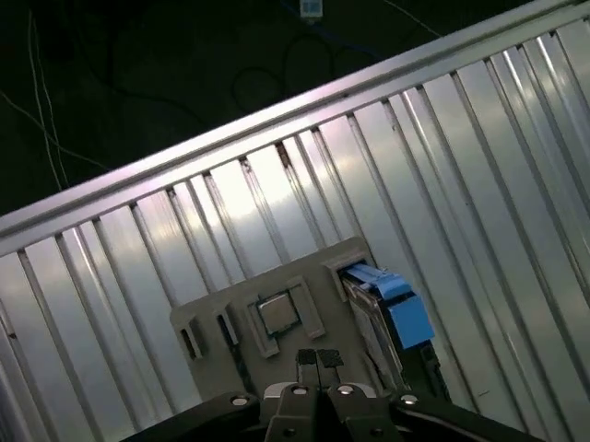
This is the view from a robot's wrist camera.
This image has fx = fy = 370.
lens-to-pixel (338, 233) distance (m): 0.377
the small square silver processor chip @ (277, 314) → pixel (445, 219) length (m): 0.198
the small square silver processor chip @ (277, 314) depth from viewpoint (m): 0.352
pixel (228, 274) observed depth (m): 0.371
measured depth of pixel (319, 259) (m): 0.364
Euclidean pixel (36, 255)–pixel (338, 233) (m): 0.306
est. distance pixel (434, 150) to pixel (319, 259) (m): 0.167
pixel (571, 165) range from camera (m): 0.389
